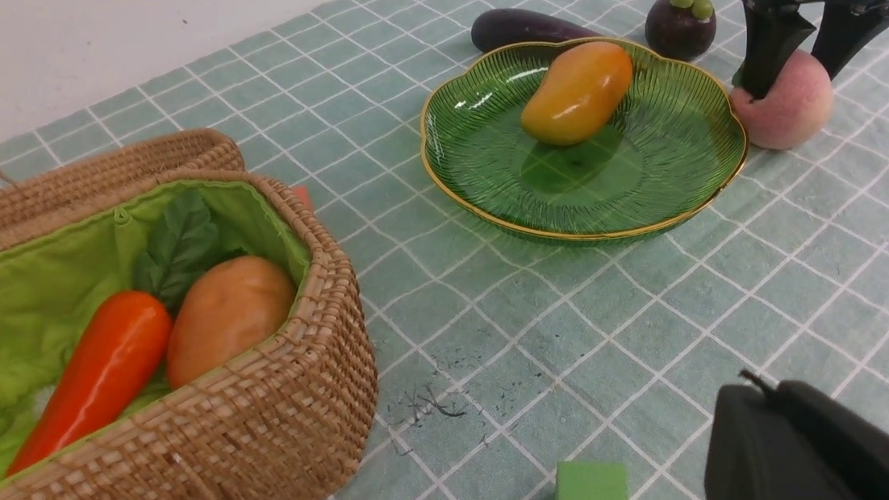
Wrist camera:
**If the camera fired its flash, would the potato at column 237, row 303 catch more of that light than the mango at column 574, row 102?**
yes

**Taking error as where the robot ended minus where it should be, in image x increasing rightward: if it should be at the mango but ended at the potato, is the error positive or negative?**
negative

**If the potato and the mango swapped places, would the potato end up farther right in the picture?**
yes

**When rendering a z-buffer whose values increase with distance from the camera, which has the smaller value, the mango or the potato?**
the potato

